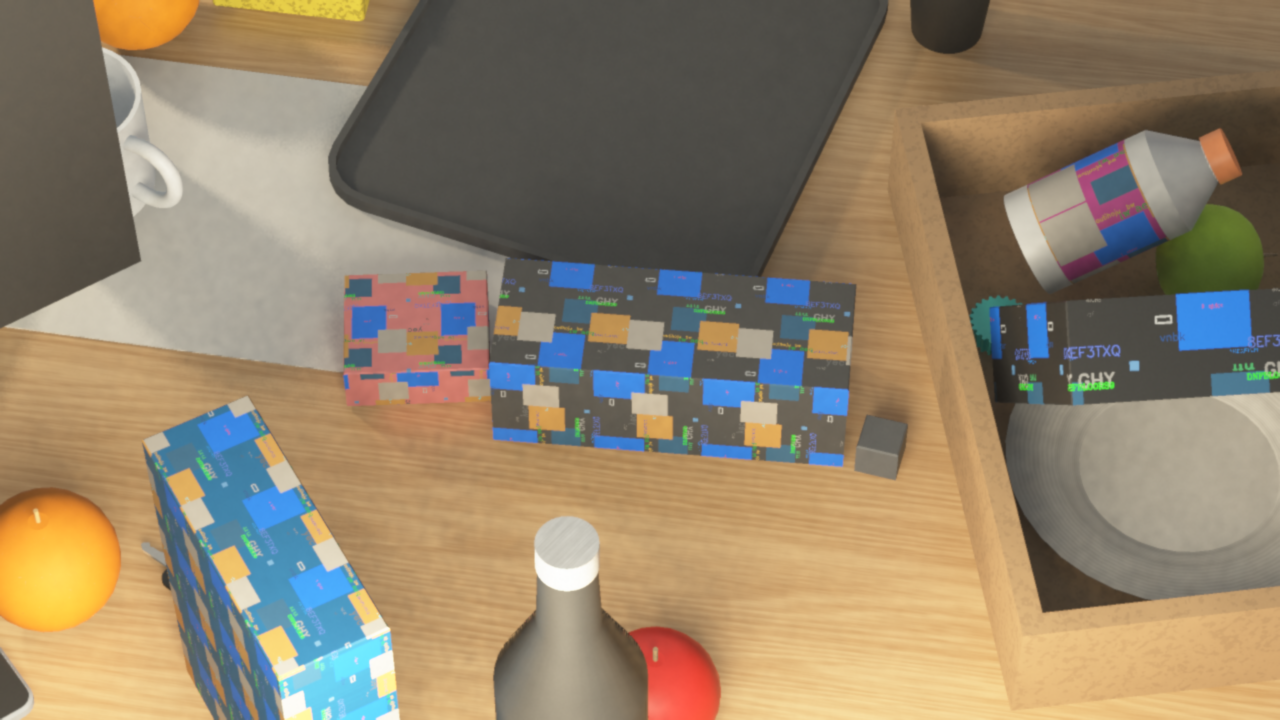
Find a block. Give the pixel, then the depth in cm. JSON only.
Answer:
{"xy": [881, 447], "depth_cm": 192.8}

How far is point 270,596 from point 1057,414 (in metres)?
0.538

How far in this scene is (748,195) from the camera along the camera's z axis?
2071mm

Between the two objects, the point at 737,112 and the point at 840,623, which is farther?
the point at 737,112

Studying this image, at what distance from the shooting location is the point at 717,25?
2.158 metres

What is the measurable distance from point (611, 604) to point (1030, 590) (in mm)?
241

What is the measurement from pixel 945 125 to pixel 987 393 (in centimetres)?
20.6

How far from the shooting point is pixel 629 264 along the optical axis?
2.037 m

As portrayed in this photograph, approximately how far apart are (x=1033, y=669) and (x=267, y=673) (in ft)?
1.433

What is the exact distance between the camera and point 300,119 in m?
2.113

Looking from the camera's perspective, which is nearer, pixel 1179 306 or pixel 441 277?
pixel 1179 306

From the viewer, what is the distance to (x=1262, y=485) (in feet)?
6.344

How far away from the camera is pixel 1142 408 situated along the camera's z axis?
1967 mm

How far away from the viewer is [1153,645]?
5.954ft

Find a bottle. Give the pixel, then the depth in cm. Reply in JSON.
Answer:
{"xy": [1116, 203], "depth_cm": 193.8}

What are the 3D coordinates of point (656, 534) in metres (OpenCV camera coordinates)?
(0.009, 0.100, 1.921)

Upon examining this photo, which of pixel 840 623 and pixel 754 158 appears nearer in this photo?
pixel 840 623

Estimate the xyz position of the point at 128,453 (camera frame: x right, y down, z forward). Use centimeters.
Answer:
(-29.7, 5.4, 195.5)

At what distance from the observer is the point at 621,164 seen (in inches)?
82.13
